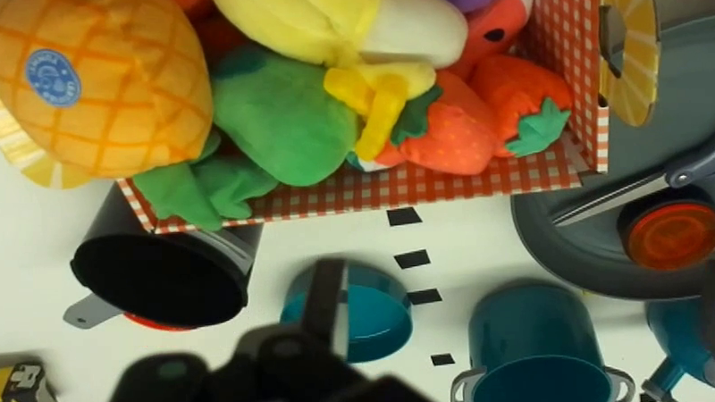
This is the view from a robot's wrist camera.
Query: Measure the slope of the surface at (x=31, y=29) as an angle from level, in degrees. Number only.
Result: 39
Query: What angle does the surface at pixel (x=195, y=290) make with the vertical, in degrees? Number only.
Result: 66
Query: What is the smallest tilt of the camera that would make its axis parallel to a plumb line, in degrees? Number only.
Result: 42
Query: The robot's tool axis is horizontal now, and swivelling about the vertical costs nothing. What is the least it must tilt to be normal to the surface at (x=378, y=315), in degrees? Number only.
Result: 82
